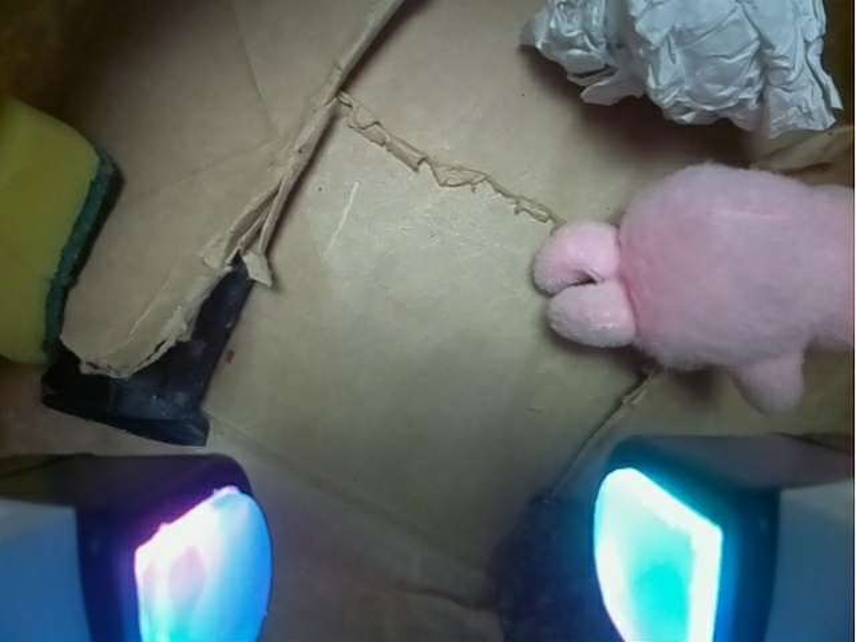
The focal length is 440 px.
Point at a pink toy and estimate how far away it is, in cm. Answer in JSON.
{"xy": [721, 273], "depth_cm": 7.7}
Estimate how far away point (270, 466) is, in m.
0.13
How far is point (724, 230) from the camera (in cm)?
7.7
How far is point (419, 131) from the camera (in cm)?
11.4
